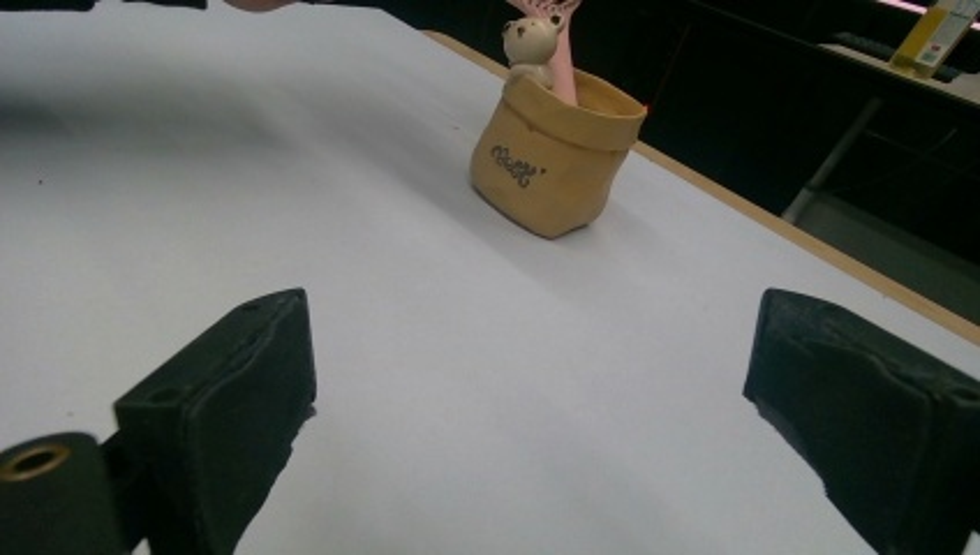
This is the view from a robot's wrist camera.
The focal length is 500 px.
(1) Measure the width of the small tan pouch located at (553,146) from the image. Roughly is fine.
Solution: 7 centimetres
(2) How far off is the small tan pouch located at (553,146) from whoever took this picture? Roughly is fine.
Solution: 26 centimetres
